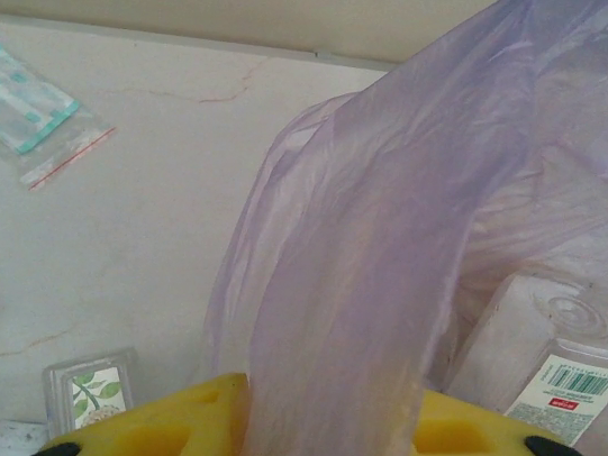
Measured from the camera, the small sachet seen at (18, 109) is 357 millimeters away.
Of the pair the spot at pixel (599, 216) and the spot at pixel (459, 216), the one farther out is the spot at pixel (599, 216).
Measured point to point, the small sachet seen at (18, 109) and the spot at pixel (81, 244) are 127 millimeters apart.
